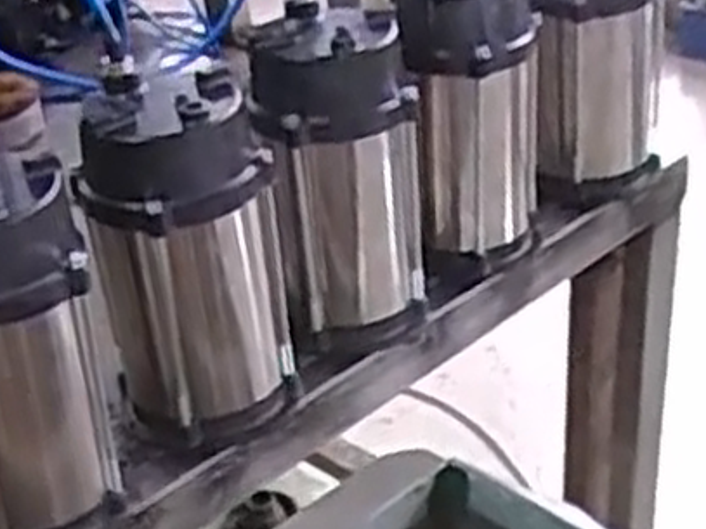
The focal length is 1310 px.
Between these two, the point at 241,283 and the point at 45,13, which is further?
the point at 45,13

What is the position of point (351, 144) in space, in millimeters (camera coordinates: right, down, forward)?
(-1, -87, 959)

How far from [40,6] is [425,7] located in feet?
2.53

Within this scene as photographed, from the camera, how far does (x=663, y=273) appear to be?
1.34 m

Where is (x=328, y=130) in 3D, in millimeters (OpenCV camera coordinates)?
(-17, -95, 944)

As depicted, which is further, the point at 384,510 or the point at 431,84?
the point at 431,84

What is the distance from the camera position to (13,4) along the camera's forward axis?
5.361 ft

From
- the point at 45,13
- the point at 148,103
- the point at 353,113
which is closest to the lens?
the point at 148,103

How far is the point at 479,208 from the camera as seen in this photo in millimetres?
1086

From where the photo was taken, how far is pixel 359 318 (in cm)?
102.1

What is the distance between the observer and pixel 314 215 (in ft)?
3.24

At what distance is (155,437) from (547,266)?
0.41m

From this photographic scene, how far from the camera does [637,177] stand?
121.8 cm

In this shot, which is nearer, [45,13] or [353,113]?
[353,113]

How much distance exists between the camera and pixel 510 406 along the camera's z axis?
7.390ft

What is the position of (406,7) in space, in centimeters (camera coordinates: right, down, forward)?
(4.1, -19.7, 102.3)

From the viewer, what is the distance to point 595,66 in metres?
1.15

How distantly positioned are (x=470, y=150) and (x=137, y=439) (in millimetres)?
356

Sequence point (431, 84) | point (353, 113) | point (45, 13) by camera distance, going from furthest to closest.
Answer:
point (45, 13), point (431, 84), point (353, 113)

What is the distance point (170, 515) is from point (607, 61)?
541mm

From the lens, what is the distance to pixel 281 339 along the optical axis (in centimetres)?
95.6

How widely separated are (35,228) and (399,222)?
323 mm

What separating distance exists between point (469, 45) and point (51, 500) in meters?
0.47
